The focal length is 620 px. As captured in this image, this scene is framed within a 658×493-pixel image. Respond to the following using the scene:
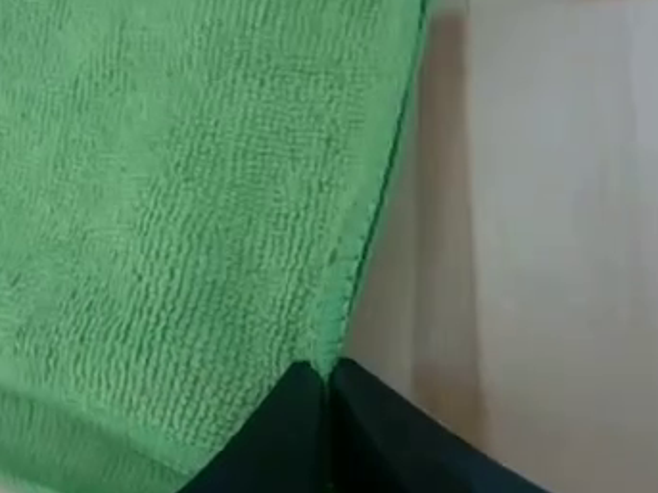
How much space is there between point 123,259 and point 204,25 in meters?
0.054

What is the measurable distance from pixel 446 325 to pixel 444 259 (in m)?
0.014

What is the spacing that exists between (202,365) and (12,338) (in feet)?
0.150

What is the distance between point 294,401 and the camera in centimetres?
8.5

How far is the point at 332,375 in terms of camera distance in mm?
99

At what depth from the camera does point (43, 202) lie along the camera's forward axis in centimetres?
13.7

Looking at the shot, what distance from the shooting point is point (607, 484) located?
122mm

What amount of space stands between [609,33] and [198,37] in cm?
8.6

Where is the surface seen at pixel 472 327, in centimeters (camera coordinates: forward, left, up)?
(13.2, -2.9, -1.7)

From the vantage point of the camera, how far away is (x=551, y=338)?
0.129 m

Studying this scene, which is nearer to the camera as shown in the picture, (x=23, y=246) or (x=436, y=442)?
(x=436, y=442)

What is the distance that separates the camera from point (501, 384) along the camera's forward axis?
5.11 inches

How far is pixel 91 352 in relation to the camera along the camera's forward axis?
0.421ft

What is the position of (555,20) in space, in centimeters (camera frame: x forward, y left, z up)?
(13.8, -4.7, 4.7)

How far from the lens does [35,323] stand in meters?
0.132

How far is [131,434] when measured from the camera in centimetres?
12.4

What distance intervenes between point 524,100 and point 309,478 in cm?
10.0

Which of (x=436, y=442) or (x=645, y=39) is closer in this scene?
(x=436, y=442)

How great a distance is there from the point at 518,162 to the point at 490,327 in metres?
0.035

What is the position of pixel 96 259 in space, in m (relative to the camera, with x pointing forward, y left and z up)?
(0.132, 0.051, -0.003)
